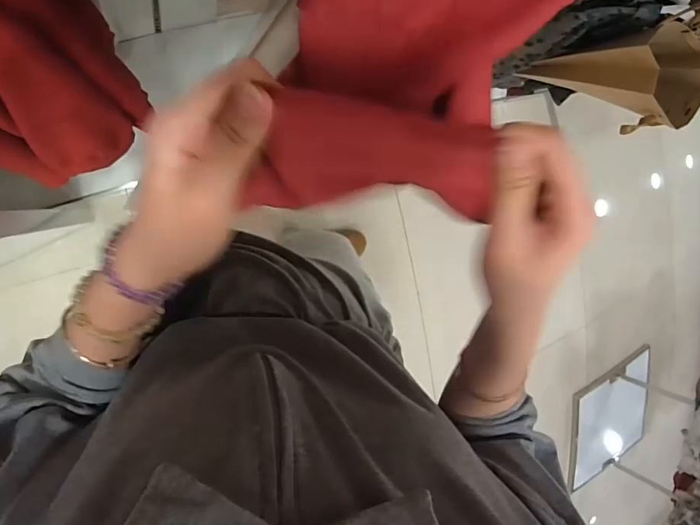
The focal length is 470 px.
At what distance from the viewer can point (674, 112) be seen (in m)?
0.744

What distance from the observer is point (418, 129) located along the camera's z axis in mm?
189

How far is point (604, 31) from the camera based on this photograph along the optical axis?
729 mm

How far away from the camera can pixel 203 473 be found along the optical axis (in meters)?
0.200

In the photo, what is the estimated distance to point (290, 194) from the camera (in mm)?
197

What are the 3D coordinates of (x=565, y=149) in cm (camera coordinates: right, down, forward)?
(10.0, -4.8, 19.2)

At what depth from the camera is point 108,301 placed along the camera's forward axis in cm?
23.7

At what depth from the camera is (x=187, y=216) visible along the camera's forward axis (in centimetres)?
18.2

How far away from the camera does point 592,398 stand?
237.7cm

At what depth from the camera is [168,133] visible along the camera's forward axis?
171 mm
